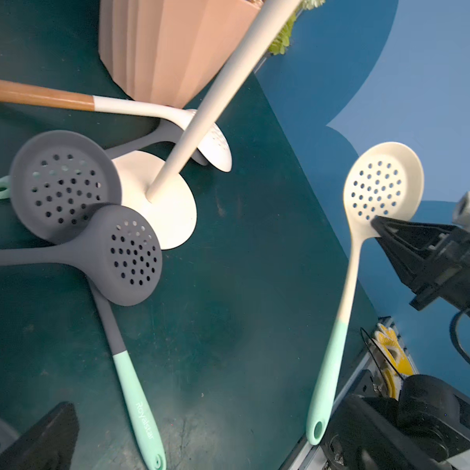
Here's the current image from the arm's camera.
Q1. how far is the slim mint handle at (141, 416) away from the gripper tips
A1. 189 mm

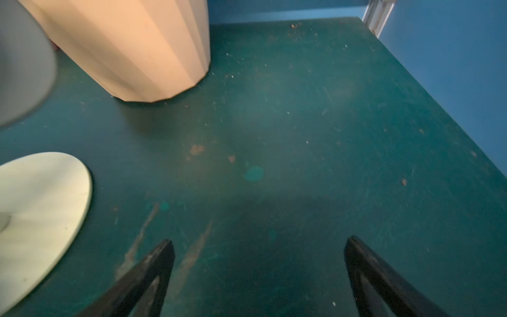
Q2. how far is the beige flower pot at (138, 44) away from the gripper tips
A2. 205 mm

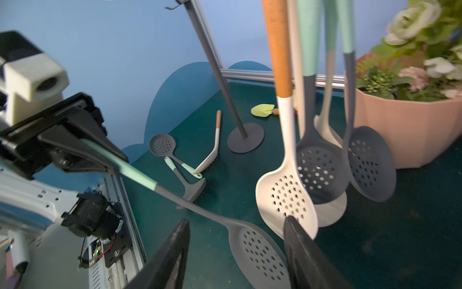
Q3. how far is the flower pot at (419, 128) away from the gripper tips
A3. 351 mm

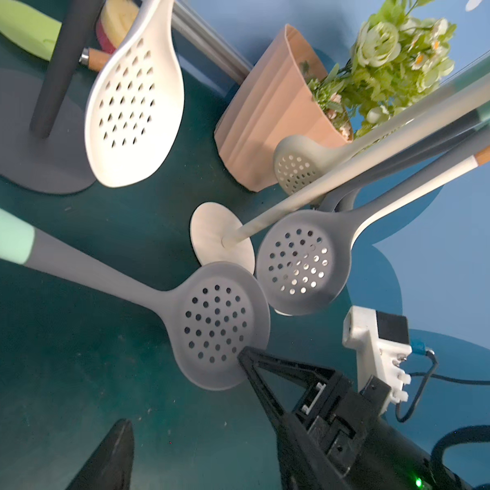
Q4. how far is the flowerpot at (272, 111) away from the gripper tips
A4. 428 mm

